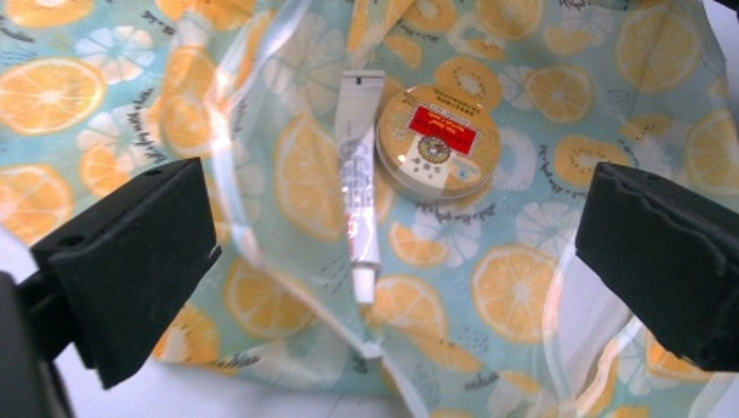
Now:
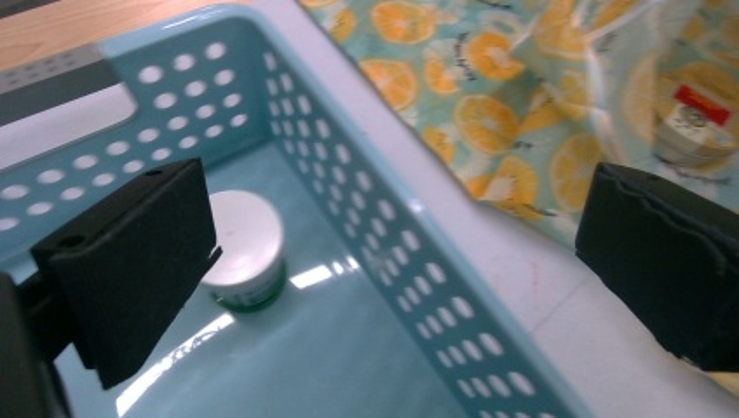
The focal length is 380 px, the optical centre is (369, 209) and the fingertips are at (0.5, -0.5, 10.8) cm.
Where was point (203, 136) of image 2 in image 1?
out of view
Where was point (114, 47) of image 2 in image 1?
out of view
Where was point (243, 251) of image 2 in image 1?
out of view
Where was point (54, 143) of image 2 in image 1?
out of view
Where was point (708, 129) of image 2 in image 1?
[451, 163]
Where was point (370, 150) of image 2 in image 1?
out of view
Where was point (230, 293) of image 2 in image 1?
out of view
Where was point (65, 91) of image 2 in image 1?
out of view
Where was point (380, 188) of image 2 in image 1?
out of view
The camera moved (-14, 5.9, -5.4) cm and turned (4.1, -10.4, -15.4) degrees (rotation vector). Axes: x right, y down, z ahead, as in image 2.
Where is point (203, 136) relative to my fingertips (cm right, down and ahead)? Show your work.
Match in image 1: out of view, so can't triangulate
Depth ≈ 20.8 cm
Right of the camera = (x − centre x) × depth / focal length = (203 − 369) × 20.8 / 380 = -9.1 cm
Down from the camera = (y − centre y) × depth / focal length = (136 − 209) × 20.8 / 380 = -4.0 cm
Offset = (right, down, depth) − fingertips = (-9.1, -4.0, 20.8) − (0.5, -0.5, 10.8) = (-9.6, -3.5, 10.0) cm
Between the fingers? no
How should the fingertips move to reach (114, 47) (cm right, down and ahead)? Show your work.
Match in image 1: out of view, so can't triangulate
Depth ≈ 15.1 cm
Right of the camera ≈ -10.3 cm
Down from the camera ≈ -6.5 cm
Offset = (right, down, depth) − fingertips = (-10.3, -6.5, 15.1) − (0.5, -0.5, 10.8) = (-10.8, -6.0, 4.3) cm
Between the fingers? no
